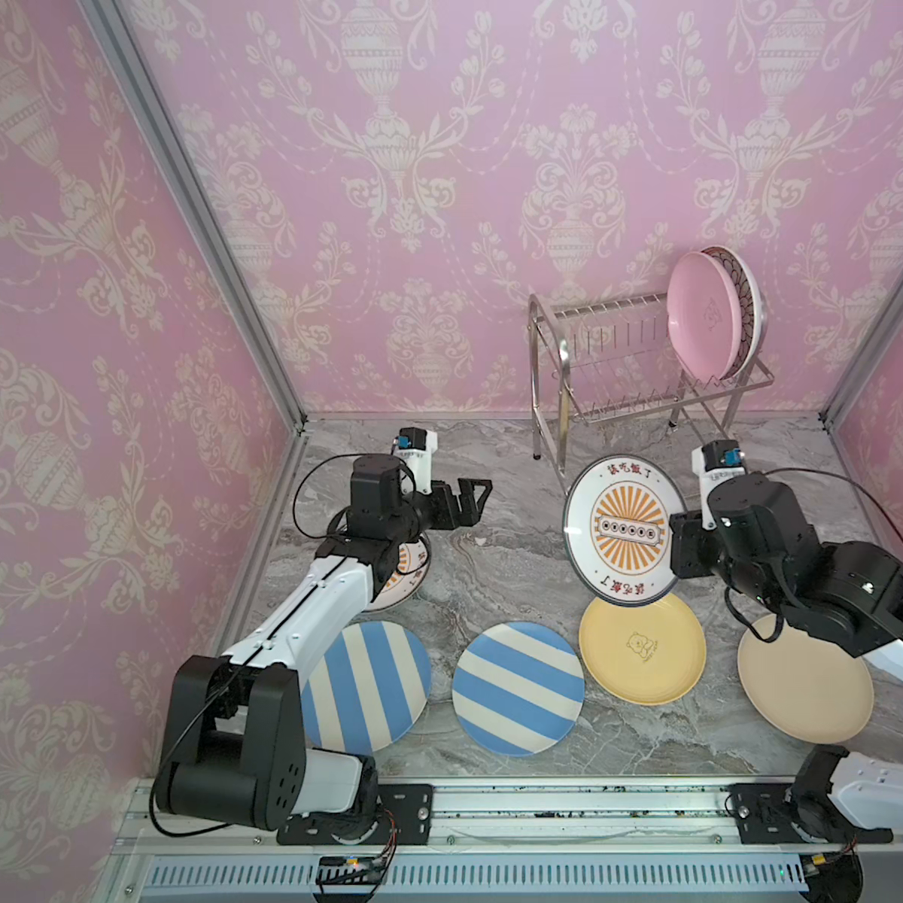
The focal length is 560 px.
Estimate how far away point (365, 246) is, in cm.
96.7
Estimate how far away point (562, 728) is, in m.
0.822
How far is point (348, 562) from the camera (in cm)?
61.2
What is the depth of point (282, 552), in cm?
102.9
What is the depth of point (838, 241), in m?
0.958
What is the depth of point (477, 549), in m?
1.022
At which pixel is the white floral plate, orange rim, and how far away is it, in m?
(751, 296), 0.768 m
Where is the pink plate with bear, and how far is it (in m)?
(693, 298), 0.905 m
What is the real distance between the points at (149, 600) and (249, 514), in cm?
30.5
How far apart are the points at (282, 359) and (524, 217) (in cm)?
58.5
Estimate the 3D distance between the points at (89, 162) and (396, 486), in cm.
58.2
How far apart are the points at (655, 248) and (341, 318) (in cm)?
60.2
